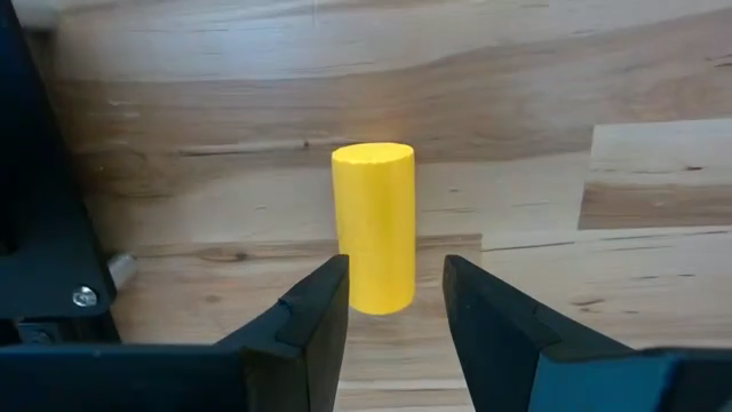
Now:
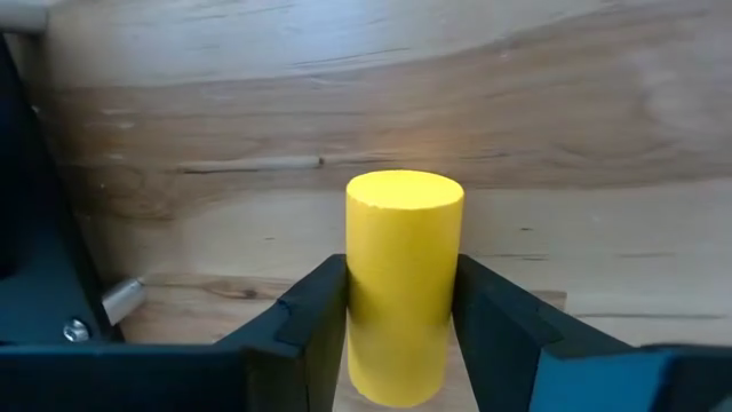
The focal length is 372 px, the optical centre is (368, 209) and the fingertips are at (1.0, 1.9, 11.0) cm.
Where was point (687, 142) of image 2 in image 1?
[553, 130]
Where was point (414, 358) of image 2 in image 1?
[392, 273]
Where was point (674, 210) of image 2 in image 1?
[547, 173]
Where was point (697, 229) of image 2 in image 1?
[561, 185]
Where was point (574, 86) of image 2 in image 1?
[484, 93]
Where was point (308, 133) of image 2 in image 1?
[297, 122]
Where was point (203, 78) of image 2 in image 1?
[209, 77]
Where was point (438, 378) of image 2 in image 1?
[411, 287]
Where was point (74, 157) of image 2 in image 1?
[74, 143]
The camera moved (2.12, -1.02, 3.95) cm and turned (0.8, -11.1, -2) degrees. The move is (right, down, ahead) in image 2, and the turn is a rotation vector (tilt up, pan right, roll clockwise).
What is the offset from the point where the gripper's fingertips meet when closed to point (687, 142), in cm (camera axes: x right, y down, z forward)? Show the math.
In image 1: (553, 130)
Lens distortion: small, but the shift is too small to rely on once the turn is undone
Estimated depth ≈ 9.4 cm
Right of the camera = (x - centre x) × depth / focal length = (687 - 368) × 9.4 / 372 = 8.1 cm
Down from the camera = (y - centre y) × depth / focal length = (142 - 209) × 9.4 / 372 = -1.7 cm
From the fingertips = (right, down, depth) - fingertips = (8.1, -1.7, 9.4) - (1.0, 1.9, 11.0) = (7.1, -3.6, -1.6) cm
Between the fingers? no
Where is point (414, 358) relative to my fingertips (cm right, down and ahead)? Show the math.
In image 1: (392, 273)
Lens distortion: small
Without the rotation = (392, 273) rotated by (-0.8, 11.1, 2) degrees = (464, 283)
Shift in y = 283 - 358 = -75 px
Pixels from centre = 283 - 209 = 74 px
Depth = (focal length × move down - pixels from centre × move ahead) / shift = (372 × (-1.02) - 74 × 3.95) / (-75) = (-379.44 - 292.3) / (-75) = -671.74 / (-75) = 9.0 cm
Right of the camera = (x - centre x) × depth / focal length = (414 - 368) × 9.0 / 372 = 1.1 cm
Down from the camera = (y - centre y) × depth / focal length = (358 - 209) × 9.0 / 372 = 3.6 cm
From the fingertips = (right, down, depth) - fingertips = (1.1, 3.6, 9.0) - (1.0, 1.9, 11.0) = (0.1, 1.7, -2.0) cm
Between the fingers? yes
